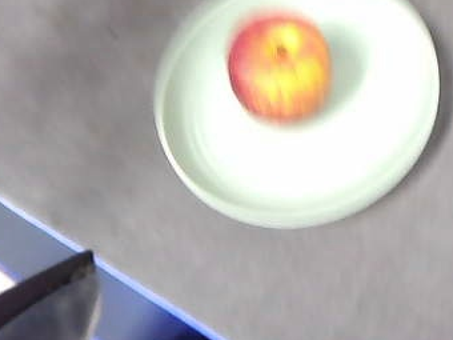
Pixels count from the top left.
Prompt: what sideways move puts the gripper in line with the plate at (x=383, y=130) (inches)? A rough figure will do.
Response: 2in right

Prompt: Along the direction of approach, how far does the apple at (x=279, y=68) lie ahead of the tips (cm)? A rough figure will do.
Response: 25cm

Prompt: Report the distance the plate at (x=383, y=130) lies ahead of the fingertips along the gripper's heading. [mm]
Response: 276mm

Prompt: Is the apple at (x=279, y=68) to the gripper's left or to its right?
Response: left

